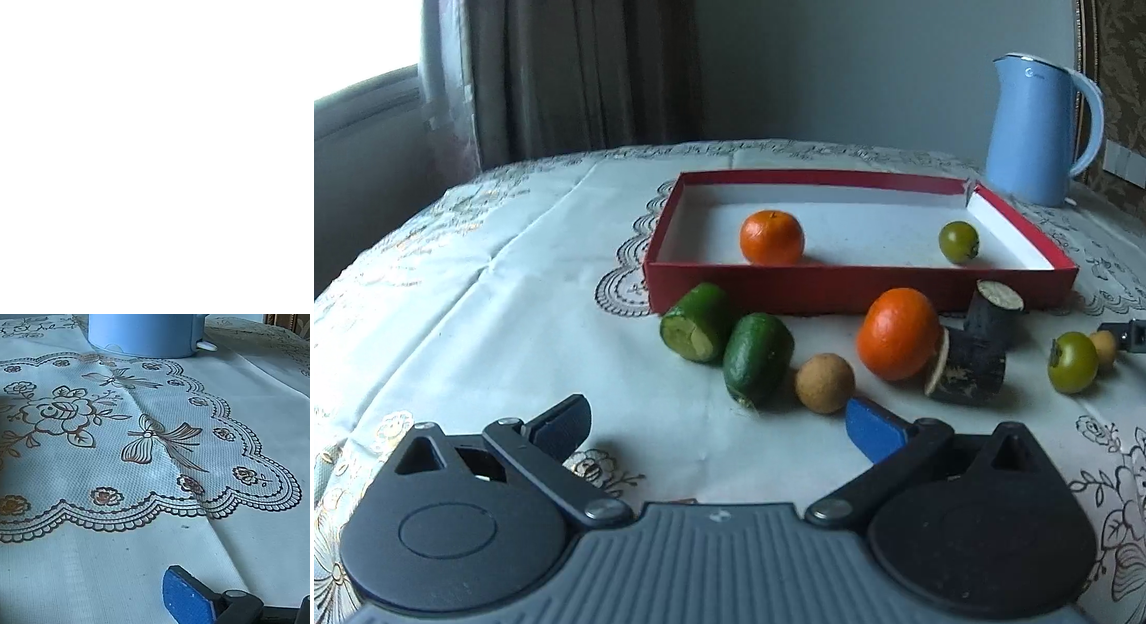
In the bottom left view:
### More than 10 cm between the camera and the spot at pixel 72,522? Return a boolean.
True

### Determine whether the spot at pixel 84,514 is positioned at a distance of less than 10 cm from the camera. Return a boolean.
False

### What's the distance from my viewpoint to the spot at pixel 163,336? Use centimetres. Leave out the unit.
42.5

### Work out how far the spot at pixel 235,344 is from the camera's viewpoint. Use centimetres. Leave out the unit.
53.6

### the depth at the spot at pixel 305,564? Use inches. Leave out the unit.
7.3

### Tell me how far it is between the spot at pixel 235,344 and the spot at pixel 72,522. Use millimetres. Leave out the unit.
442

